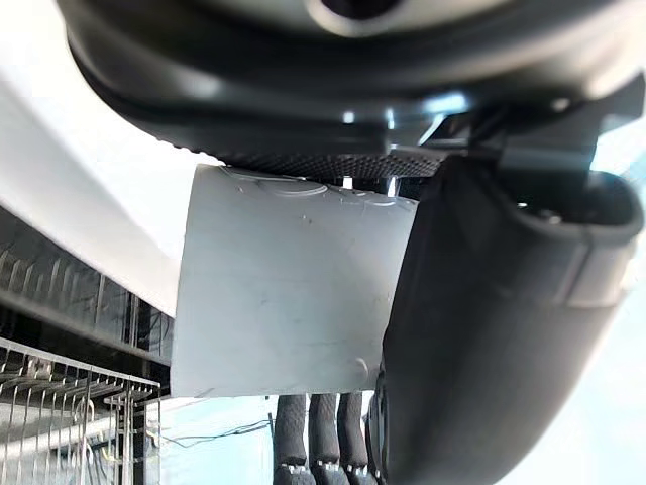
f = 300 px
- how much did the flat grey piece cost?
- can't tell from a photo.
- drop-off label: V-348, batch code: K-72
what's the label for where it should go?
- it should go to V-348.
- distance camera the point at x=466, y=24
[millimetres]
- 37 mm
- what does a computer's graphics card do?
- it handles the work of drawing images and video for the screen.
- So how far is the point at x=279, y=392 from the point at x=285, y=288, in millimetres?
- 25 mm
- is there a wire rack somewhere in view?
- yes, there's one at the lower left.
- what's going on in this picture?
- it's a close-up of glossy and matte black parts around a flat grey piece, with a metal wire rack at the lower left and a bright, washed-out background.
